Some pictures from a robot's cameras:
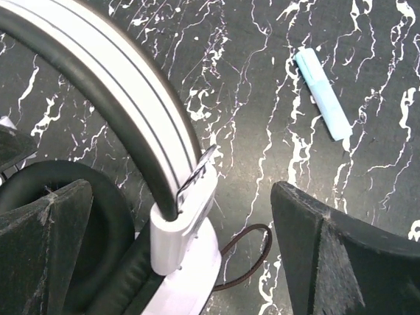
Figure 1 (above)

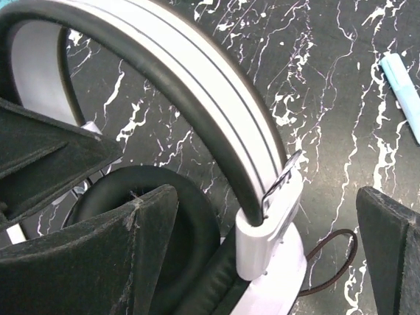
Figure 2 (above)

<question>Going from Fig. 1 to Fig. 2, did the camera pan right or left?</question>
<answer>Left</answer>
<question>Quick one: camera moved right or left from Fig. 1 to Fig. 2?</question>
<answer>Left</answer>
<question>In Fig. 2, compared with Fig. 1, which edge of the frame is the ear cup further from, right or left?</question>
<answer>Left</answer>
